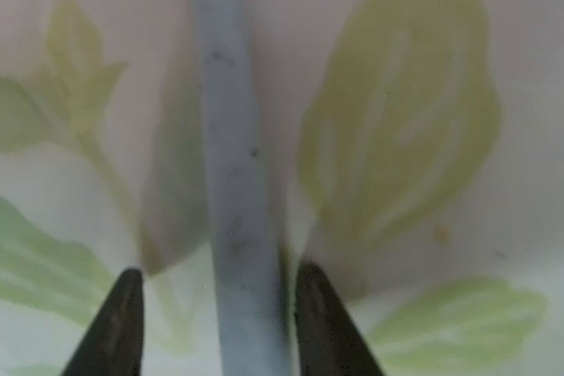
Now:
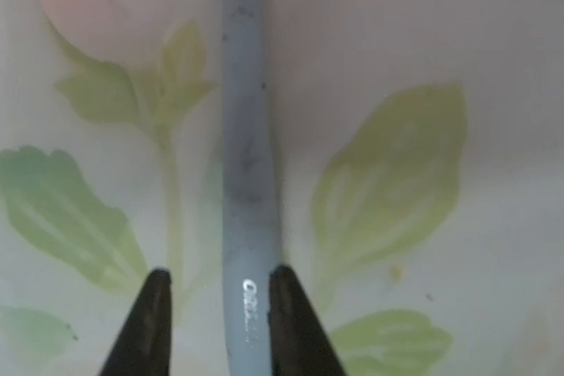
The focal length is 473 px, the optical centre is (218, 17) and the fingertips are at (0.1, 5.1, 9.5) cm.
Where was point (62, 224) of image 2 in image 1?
[25, 272]
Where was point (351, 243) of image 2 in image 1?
[369, 212]
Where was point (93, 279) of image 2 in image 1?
[81, 321]
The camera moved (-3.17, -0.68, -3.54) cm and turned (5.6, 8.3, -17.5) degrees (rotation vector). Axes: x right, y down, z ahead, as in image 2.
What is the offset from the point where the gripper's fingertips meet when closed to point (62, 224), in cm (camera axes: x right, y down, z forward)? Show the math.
Match in image 1: (25, 272)
Lens distortion: small
Without the rotation = (25, 272) rotated by (-5.6, -8.3, 17.5) degrees = (-162, 268)
Shift in x = -162 − 62 = -224 px
Pixels from centre = -162 − 218 = -380 px
Depth = (focal length × move right − pixels from centre × move ahead) / shift = (473 × (-3.17) − (-380) × (-3.54)) / (-224) = (-1499.41 − 1345.2) / (-224) = -2844.61 / (-224) = 12.7 cm
Right of the camera ≈ -4.2 cm
Down from the camera ≈ 5.2 cm
From the fingertips = (right, down, depth) − fingertips = (-4.2, 5.2, 12.7) − (0.1, 5.1, 9.5) = (-4.3, 0.1, 3.2) cm
Is that point where the fingertips would close? no
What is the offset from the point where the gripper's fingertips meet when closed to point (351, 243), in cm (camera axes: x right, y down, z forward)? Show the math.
Match in image 1: (369, 212)
Lens distortion: small
Without the rotation = (369, 212) rotated by (-5.6, -8.3, 17.5) degrees = (230, 290)
Shift in x = 230 − 351 = -121 px
Pixels from centre = 230 − 218 = 12 px
Depth = (focal length × move right − pixels from centre × move ahead) / shift = (473 × (-3.17) − 12 × (-3.54)) / (-121) = (-1499.41 − (-42.48)) / (-121) = -1456.93 / (-121) = 12.0 cm
Right of the camera ≈ 3.4 cm
Down from the camera ≈ 5.4 cm
From the fingertips = (right, down, depth) − fingertips = (3.4, 5.4, 12.0) − (0.1, 5.1, 9.5) = (3.3, 0.3, 2.5) cm
Is that point where the fingertips would close? no
